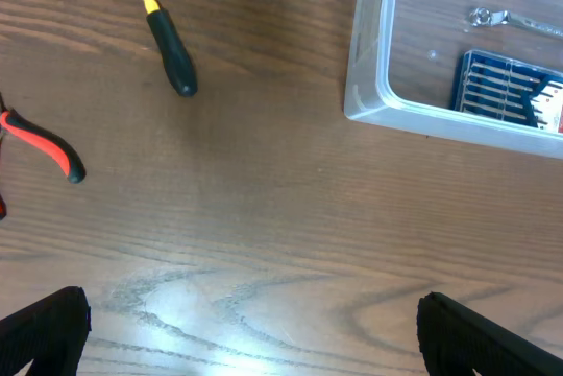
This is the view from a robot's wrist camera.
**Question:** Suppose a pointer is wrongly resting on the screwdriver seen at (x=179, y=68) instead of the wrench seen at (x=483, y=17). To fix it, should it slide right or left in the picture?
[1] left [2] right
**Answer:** 2

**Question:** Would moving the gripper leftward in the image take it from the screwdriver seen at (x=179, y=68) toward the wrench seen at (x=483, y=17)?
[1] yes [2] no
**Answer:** 2

